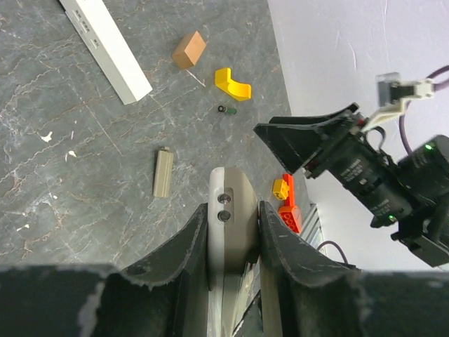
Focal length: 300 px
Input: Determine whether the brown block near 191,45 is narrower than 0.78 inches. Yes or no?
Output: No
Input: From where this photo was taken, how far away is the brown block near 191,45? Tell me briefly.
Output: The brown block near 191,45 appears at a camera distance of 16 inches.
